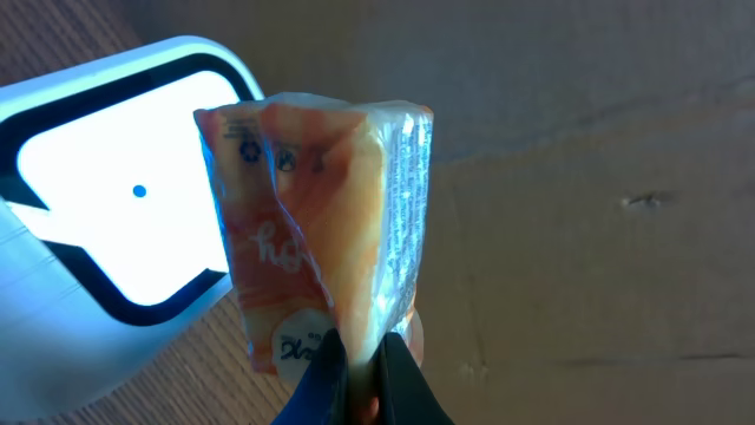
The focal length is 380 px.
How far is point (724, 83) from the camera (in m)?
0.146
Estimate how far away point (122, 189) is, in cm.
11.9
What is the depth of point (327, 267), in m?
0.077
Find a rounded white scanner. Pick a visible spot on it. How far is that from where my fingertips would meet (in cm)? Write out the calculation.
Where the fingertips would meet: pixel (373, 351), depth ~ 9.5 cm
Rounded white scanner: pixel (113, 266), depth ~ 11.4 cm
Ahead = object depth - fingertip depth = 11.4 - 9.5 = 1.9 cm
Right of the fingertips ~ -7.8 cm
Down from the fingertips ~ -1.8 cm
Distance = sqrt(ahead**2 + right**2 + down**2) = sqrt(1.9**2 + (-7.8)**2 + (-1.8)**2) = 8.2 cm
